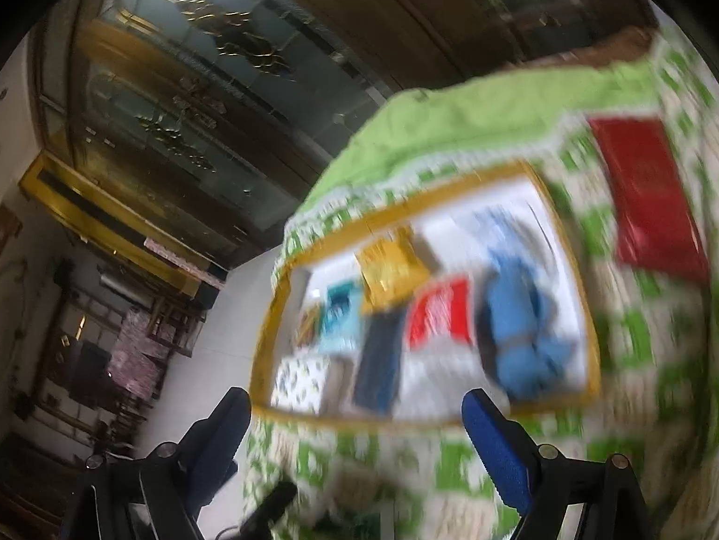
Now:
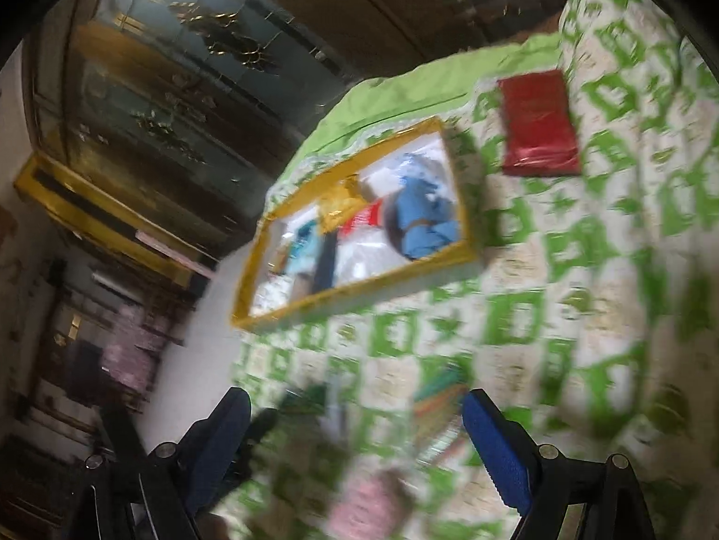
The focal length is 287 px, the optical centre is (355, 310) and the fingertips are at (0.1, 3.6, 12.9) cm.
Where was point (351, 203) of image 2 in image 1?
[410, 275]
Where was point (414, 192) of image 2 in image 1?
[514, 286]
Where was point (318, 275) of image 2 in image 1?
[364, 373]
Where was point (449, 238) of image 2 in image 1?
[556, 363]
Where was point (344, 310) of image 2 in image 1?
[402, 432]
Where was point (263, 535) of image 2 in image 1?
out of view
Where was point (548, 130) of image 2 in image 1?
[667, 212]
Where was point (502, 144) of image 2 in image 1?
[609, 217]
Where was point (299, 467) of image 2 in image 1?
out of view
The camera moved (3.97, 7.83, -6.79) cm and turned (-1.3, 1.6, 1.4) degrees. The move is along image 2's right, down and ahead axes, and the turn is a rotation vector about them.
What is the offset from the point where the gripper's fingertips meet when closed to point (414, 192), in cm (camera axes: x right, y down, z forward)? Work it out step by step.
Same point in image 1: (514, 286)
Lens distortion: too large to triangulate
Estimated depth ≈ 21.9 cm
Right of the camera ≈ 4.8 cm
Down from the camera ≈ -9.7 cm
From the fingertips = (right, down, depth) - fingertips = (4.8, -9.7, 21.9) - (0.1, 3.6, 12.9) = (4.7, -13.3, 9.0) cm
Would closing now pinch that exact spot? no
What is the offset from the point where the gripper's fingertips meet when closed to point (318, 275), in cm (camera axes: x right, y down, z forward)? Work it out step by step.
Same point in image 1: (364, 373)
Lens distortion: small
Without the rotation = (364, 373) rotated by (1.3, -1.6, -1.4) degrees = (357, 366)
Disparity in y = 366 - 275 = 91 px
Pixels from centre = 366 - 310 = 56 px
Depth = (focal length * move down - pixels from centre * move ahead) / disparity = (287 * 7.83 - 56 * (-6.79)) / 91 = (2247.21 - (-380.24)) / 91 = 2627.45 / 91 = 28.9 cm
Right of the camera = (x - centre x) * depth / focal length = (318 - 355) * 28.9 / 287 = -3.7 cm
Down from the camera = (y - centre y) * depth / focal length = (275 - 310) * 28.9 / 287 = -3.5 cm
From the fingertips = (right, down, depth) - fingertips = (-3.7, -3.5, 28.9) - (0.1, 3.6, 12.9) = (-3.8, -7.1, 16.0) cm
Would closing now pinch that exact spot? no
